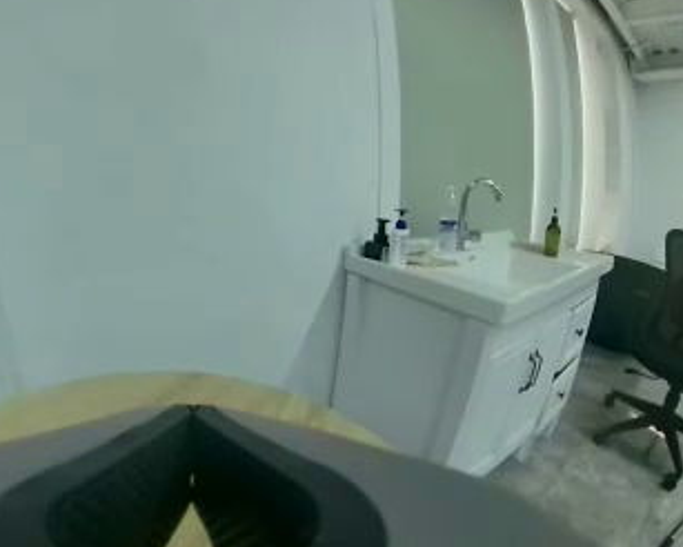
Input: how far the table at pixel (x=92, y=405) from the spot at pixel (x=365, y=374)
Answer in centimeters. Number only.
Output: 78.8
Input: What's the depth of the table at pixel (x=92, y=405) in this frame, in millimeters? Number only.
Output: 348
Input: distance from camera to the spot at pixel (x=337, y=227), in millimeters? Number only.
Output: 1004
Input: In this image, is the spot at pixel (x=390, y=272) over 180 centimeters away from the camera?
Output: No
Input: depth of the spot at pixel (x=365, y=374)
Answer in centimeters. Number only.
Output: 102.4
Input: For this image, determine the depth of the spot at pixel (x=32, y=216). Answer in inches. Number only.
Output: 19.9
